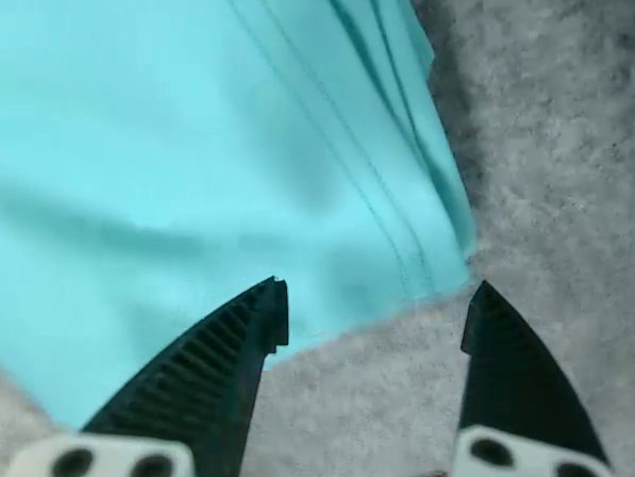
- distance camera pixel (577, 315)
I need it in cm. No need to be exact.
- 18 centimeters
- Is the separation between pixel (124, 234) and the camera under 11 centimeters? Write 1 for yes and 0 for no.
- 0
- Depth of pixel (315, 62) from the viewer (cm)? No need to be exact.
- 13 centimeters
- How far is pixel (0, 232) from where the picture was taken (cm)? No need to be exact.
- 16 centimeters
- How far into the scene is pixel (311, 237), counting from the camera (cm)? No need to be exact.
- 16 centimeters
